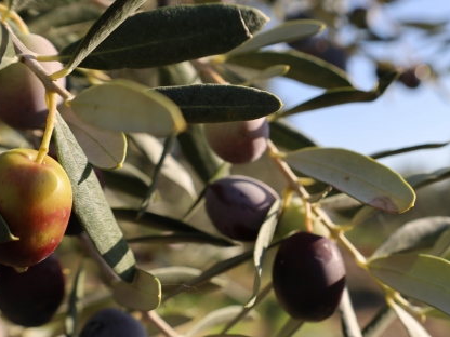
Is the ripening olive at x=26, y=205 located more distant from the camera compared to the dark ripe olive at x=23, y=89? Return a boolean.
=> False
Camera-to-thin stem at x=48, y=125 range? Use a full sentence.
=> The thin stem at x=48, y=125 is at a depth of 15.0 cm.
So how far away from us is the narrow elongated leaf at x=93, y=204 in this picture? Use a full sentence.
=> As far as I can tell, the narrow elongated leaf at x=93, y=204 is 16.1 cm from the camera.
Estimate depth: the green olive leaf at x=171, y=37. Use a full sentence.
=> The green olive leaf at x=171, y=37 appears at a camera distance of 16.6 cm.
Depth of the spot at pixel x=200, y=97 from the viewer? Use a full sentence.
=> In this image, the depth of the spot at pixel x=200, y=97 is roughly 16.1 cm.
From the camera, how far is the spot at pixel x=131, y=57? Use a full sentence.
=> The spot at pixel x=131, y=57 sits 17.0 cm from the camera.
